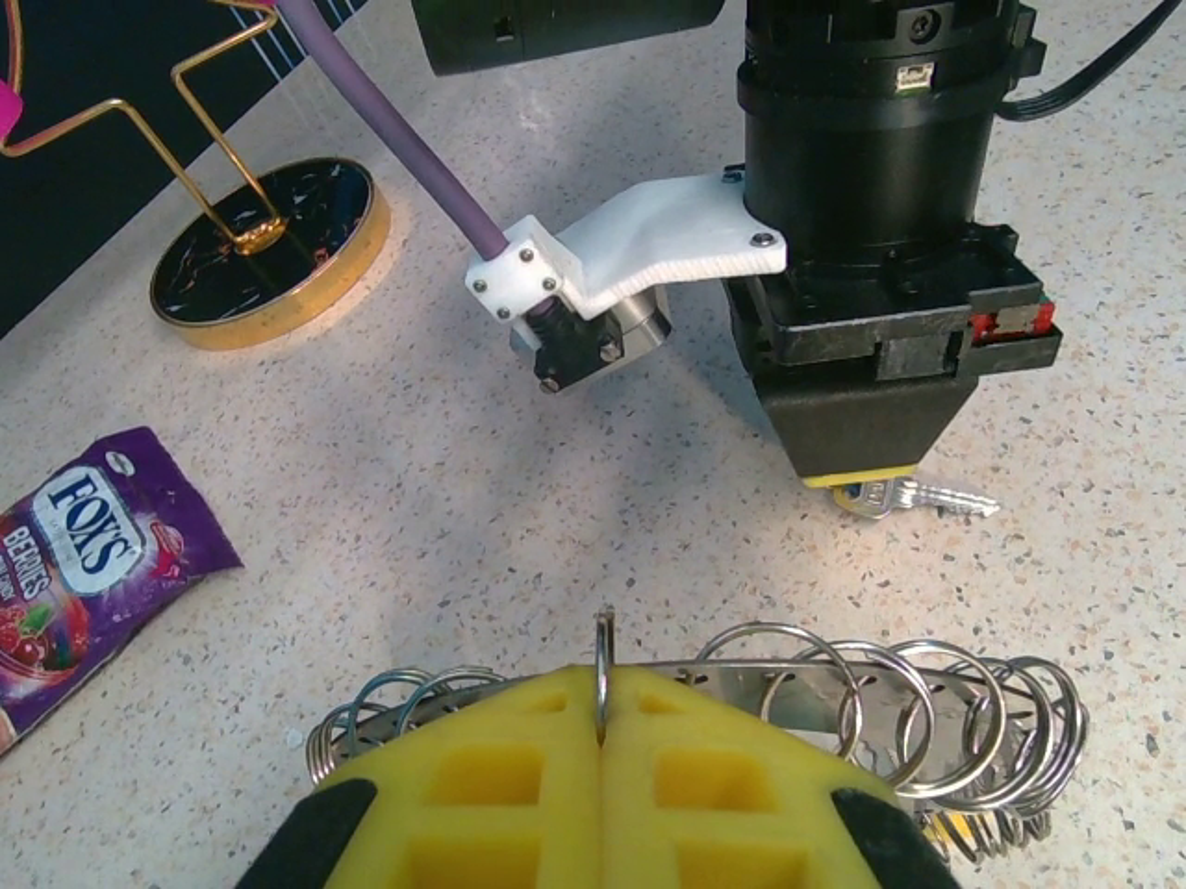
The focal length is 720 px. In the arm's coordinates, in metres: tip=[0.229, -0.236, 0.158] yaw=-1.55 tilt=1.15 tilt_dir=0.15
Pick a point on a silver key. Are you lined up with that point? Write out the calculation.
Silver key: pixel (875, 499)
Going straight down, the gripper lands at: (740, 865)
Error right in the picture ≈ 0.059 m
Error up in the picture ≈ 0.106 m
Picture right, in the arm's axes = (cos(yaw), sin(yaw)) = (cos(-1.55), sin(-1.55)) = (0.021, -1.000)
Picture up, in the arm's axes = (-sin(yaw), cos(yaw)) = (1.000, 0.021)
Move = error right · picture right + error up · picture up = 0.059 · (0.021, -1.000) + 0.106 · (1.000, 0.021) = (0.107, -0.057) m
New position = tip + move = (0.229, -0.236) + (0.107, -0.057) = (0.336, -0.293) m
Length of the move = √(0.107² + (-0.057)²) = 0.121 m
Lined up (within 0.02 m)? 0.121 ≥ 0.02, so no
